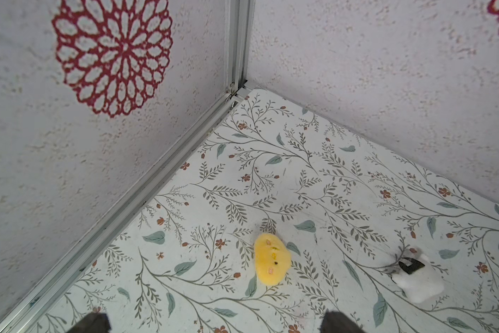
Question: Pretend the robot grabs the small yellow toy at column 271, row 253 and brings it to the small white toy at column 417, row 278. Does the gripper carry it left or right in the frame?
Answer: right

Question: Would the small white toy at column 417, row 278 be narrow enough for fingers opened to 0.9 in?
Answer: no

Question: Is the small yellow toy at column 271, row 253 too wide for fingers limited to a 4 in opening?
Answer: no

